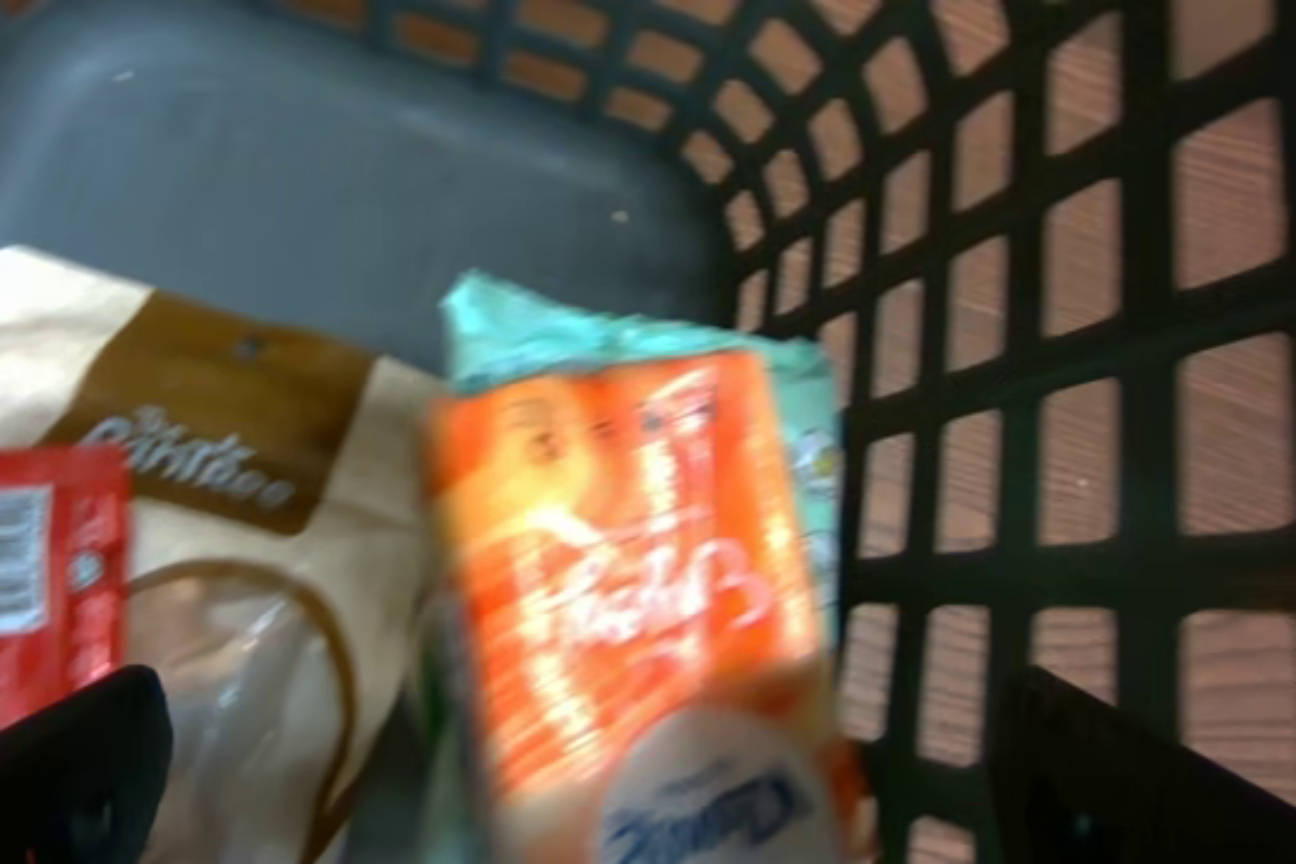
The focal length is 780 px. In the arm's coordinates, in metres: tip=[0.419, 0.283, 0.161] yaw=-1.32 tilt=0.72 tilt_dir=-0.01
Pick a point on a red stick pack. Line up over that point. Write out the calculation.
Red stick pack: pixel (49, 502)
Where the gripper would land: (547, 703)
Offset right in the image ≈ -0.099 m
Offset up in the image ≈ 0.036 m
Image right, in the arm's axes = (cos(yaw), sin(yaw)) = (cos(-1.32), sin(-1.32)) = (0.248, -0.969)
Image up, in the arm's axes = (-sin(yaw), cos(yaw)) = (0.969, 0.248)
Move = offset right × image right + offset up × image up = -0.099 × (0.248, -0.969) + 0.036 × (0.969, 0.248) = (0.010, 0.105) m
Goal = tip + move = (0.419, 0.283) + (0.010, 0.105) = (0.429, 0.388) m
Distance to move = √(0.010² + 0.105²) = 0.105 m
Lined up to begin with (within 0.02 m)? 0.105 ≥ 0.02, so no
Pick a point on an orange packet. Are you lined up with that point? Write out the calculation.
Orange packet: pixel (668, 754)
Where the gripper would land: (547, 703)
Offset right in the image ≈ 0.017 m
Offset up in the image ≈ -0.006 m
Image right, in the arm's axes = (cos(yaw), sin(yaw)) = (cos(-1.32), sin(-1.32)) = (0.248, -0.969)
Image up, in the arm's axes = (-sin(yaw), cos(yaw)) = (0.969, 0.248)
Move = offset right × image right + offset up × image up = 0.017 × (0.248, -0.969) + (-0.006) × (0.969, 0.248) = (-0.002, -0.018) m
Goal = tip + move = (0.419, 0.283) + (-0.002, -0.018) = (0.417, 0.265) m
Distance to move = √((-0.002)² + (-0.018)²) = 0.018 m
Lined up (within 0.02 m)? 0.018 < 0.02, so yes
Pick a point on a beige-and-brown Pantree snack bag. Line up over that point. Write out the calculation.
Beige-and-brown Pantree snack bag: pixel (262, 418)
Where the gripper would land: (547, 703)
Offset right in the image ≈ -0.057 m
Offset up in the image ≈ 0.063 m
Image right, in the arm's axes = (cos(yaw), sin(yaw)) = (cos(-1.32), sin(-1.32)) = (0.248, -0.969)
Image up, in the arm's axes = (-sin(yaw), cos(yaw)) = (0.969, 0.248)
Move = offset right × image right + offset up × image up = -0.057 × (0.248, -0.969) + 0.063 × (0.969, 0.248) = (0.047, 0.071) m
Goal = tip + move = (0.419, 0.283) + (0.047, 0.071) = (0.466, 0.354) m
Distance to move = √(0.047² + 0.071²) = 0.085 m
Lined up to begin with (within 0.02 m)? 0.085 ≥ 0.02, so no
